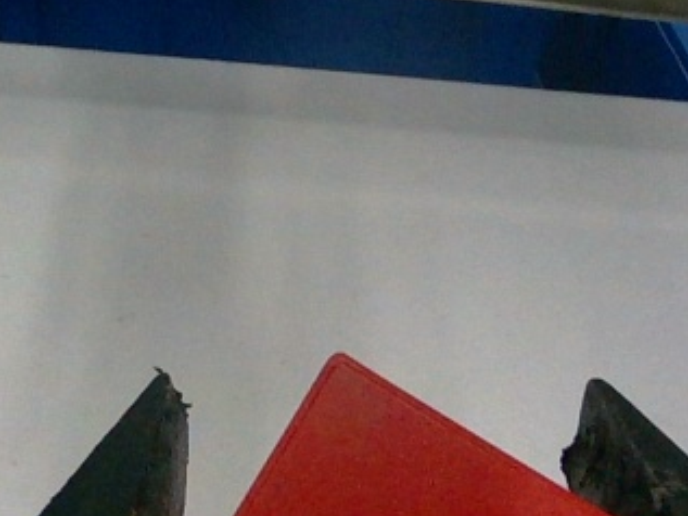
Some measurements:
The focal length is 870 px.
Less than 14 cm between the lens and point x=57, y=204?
No

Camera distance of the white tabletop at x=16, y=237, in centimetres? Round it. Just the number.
34

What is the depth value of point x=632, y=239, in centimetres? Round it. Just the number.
39

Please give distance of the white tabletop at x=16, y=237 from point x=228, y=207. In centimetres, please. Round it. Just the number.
9

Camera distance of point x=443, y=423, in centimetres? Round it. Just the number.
8

